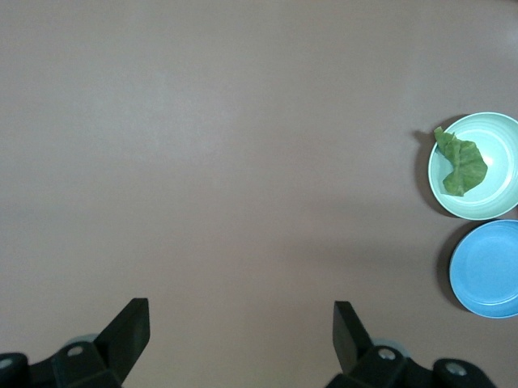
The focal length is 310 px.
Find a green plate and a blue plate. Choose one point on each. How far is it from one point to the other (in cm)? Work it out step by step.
Green plate: pixel (499, 199), depth: about 59.0 cm
Blue plate: pixel (486, 271), depth: about 61.5 cm
Offset across the image: about 14.3 cm
Depth offset = 61.5 - 59.0 = 2.5 cm
Total distance = sqrt(offset across the image^2 + depth offset^2) = sqrt(14.3^2 + 2.5^2) = 14.5 cm
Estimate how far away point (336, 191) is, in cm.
60.5
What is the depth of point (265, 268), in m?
0.62
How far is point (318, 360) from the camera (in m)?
0.65
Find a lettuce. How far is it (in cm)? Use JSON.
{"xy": [460, 161], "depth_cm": 57.6}
